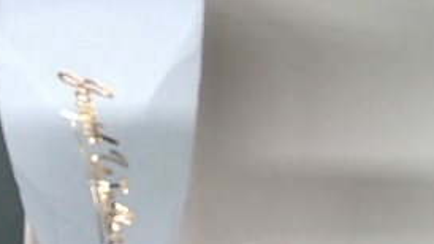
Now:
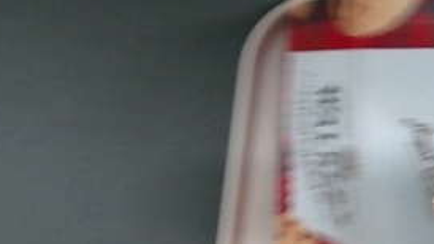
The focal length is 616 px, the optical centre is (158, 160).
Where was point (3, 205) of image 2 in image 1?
out of view
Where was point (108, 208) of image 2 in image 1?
out of view
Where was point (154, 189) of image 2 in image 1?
out of view
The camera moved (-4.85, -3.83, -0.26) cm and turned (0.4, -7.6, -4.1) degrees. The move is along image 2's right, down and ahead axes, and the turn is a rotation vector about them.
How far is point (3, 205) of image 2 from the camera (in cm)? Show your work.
Same point in image 1: out of view, so can't triangulate
Estimated depth ≈ 29.4 cm
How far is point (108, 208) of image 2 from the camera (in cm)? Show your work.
Same point in image 1: out of view, so can't triangulate
Estimated depth ≈ 29.0 cm
